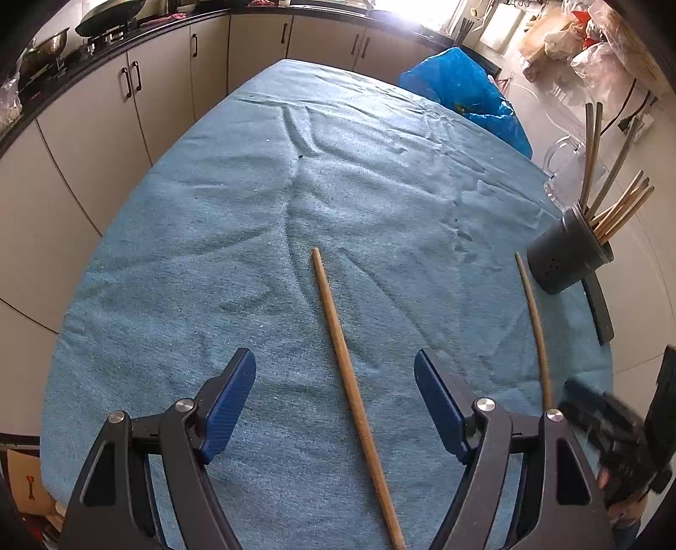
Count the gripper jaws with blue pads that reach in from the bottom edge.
Two jaws

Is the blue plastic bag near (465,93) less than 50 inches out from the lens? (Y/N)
Y

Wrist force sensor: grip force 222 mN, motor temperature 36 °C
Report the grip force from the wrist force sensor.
The grip force is 222 mN.

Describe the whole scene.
A table covered with a wrinkled blue cloth stands in a kitchen with pale cabinets and a dark countertop. Thin wooden sticks lie on the cloth, and more stand in a tilted-looking dark cup on the right, near a clear glass mug and a blue plastic bag. A gripper with blue pads reaches in from the bottom, and part of another dark mechanical device shows at the lower right.

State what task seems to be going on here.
The gripper seems to be picking up loose wooden sticks, probably to put them in the dark cup.

